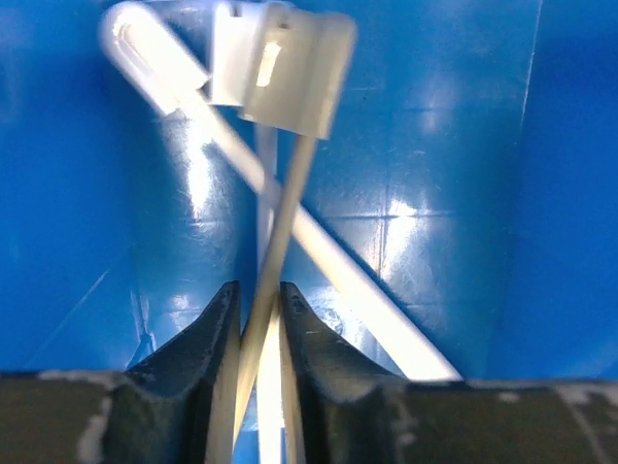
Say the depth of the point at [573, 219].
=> Close to 13.4 centimetres.
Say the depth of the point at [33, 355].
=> Close to 8.7 centimetres.
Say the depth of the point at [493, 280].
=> Close to 16.1 centimetres.
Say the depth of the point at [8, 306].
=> Close to 7.9 centimetres.
